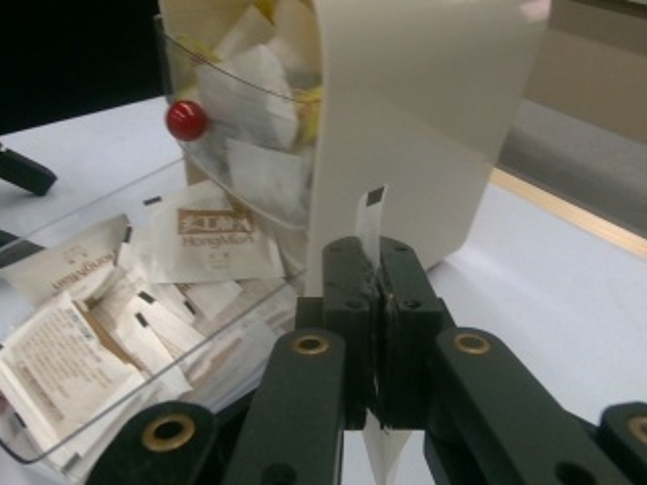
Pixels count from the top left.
Query: Find the depth of the surface at [223, 393]. Use cm. Tell me briefly.
Result: Roughly 21.5 centimetres.
Query: Check if the surface at [573, 160] is closer to camera than the dispenser located at [421, 122]. Yes or no?
Result: No.
Query: How far away from the viewer does the surface at [67, 241] sit (cm)? Tell me briefly.
Result: I'd say 23.7 centimetres.
Query: So how far away from us is the surface at [290, 245] in this picture (cm)? Tell me briefly.
Result: I'd estimate 24.4 centimetres.
Query: In this picture, how far from the camera is the surface at [249, 73] (cm)? Tell me briefly.
Result: I'd estimate 16.1 centimetres.
Query: Check whether the distance from the camera to the surface at [635, 152] is below 72 centimetres. Yes or no?
Result: No.
